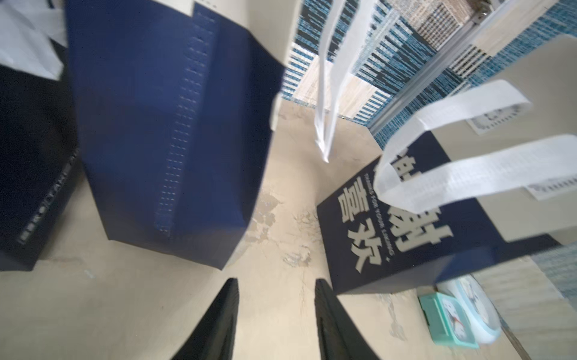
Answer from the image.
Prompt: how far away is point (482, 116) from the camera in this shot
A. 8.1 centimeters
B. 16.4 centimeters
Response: B.

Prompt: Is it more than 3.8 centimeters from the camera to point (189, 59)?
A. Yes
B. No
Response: A.

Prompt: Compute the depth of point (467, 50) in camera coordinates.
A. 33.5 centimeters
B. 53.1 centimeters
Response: B.

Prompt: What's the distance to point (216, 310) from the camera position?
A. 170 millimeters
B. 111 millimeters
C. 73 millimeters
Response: C.

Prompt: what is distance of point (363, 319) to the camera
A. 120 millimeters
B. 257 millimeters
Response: B.

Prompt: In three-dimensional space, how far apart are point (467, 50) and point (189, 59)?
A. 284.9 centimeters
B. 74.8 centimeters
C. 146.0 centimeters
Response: B.

